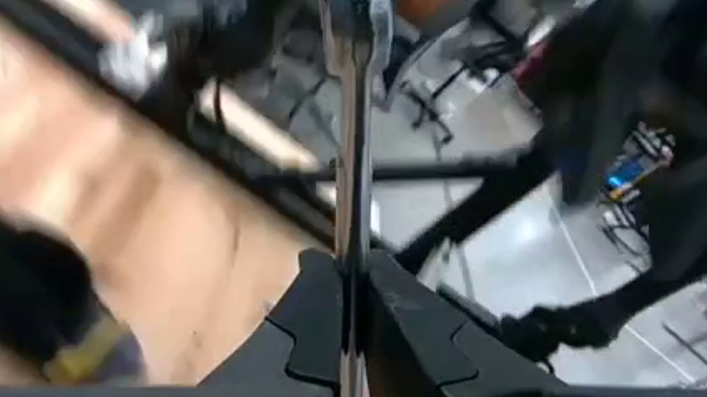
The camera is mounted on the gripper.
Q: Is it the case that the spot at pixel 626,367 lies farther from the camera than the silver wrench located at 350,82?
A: Yep
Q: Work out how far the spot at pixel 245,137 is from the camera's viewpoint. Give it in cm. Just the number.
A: 68.8
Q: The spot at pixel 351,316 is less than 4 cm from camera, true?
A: Nope
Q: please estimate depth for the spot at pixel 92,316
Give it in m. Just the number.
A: 0.347
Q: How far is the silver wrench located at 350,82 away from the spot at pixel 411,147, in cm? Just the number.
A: 372.7
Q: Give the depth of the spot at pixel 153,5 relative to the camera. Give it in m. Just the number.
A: 2.417
